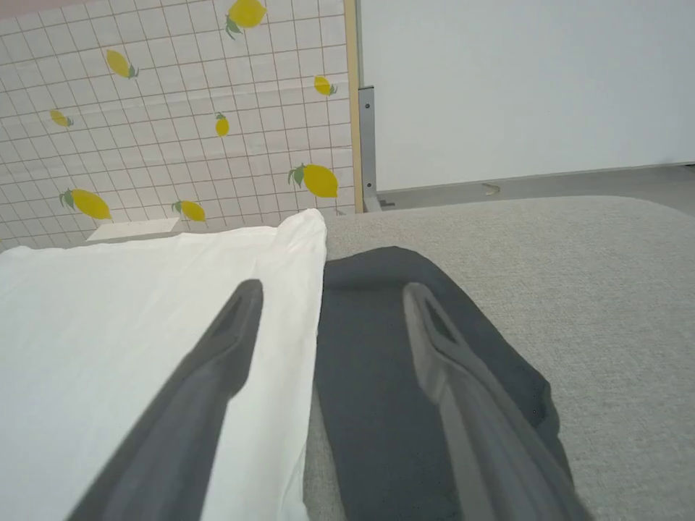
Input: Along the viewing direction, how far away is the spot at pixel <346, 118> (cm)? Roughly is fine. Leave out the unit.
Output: 78
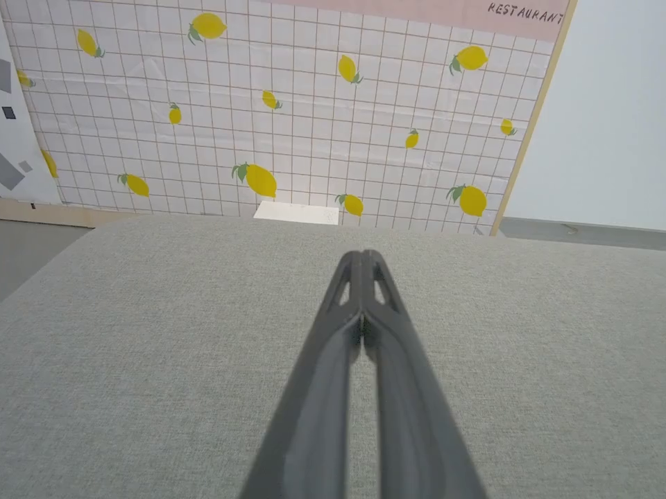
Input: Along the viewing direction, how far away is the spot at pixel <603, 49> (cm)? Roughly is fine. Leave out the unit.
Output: 88
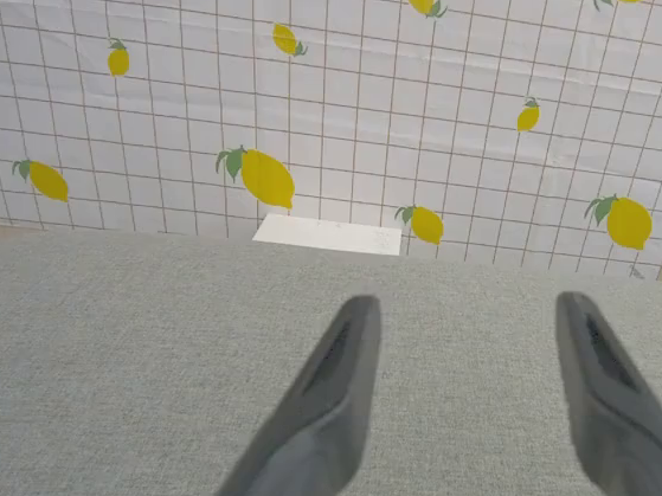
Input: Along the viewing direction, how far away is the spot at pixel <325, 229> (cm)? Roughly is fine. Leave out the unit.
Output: 97
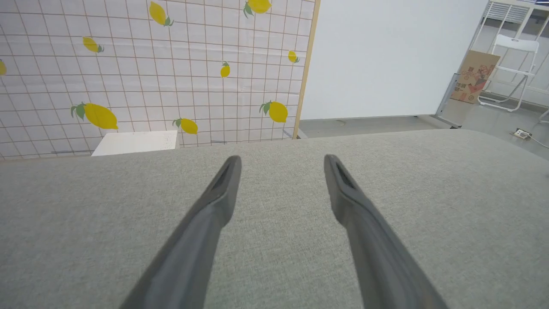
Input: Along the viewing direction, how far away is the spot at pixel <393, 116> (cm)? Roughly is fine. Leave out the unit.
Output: 135
